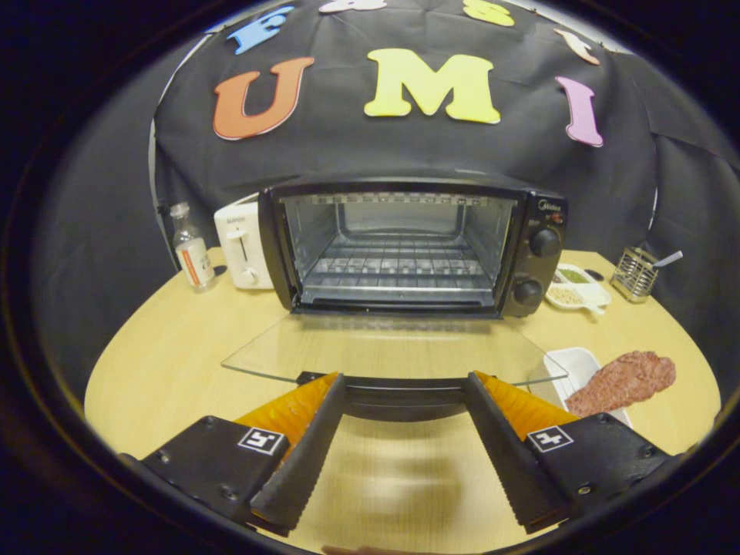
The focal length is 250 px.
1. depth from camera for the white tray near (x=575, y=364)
Close to 7.1 inches.
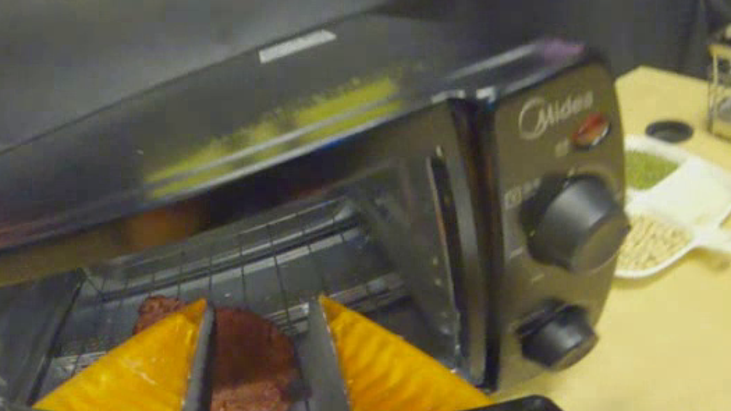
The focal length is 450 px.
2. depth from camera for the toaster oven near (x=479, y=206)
Close to 5.2 inches.
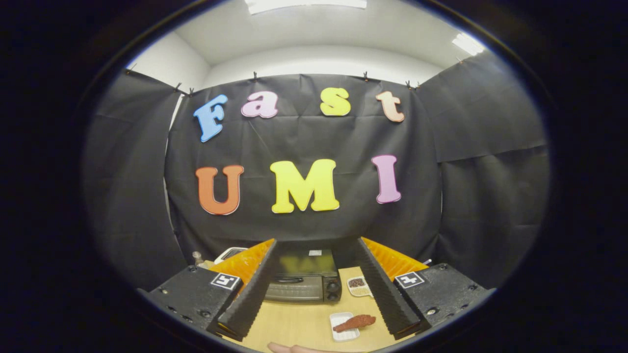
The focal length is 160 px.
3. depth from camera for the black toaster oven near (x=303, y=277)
Close to 15.1 inches.
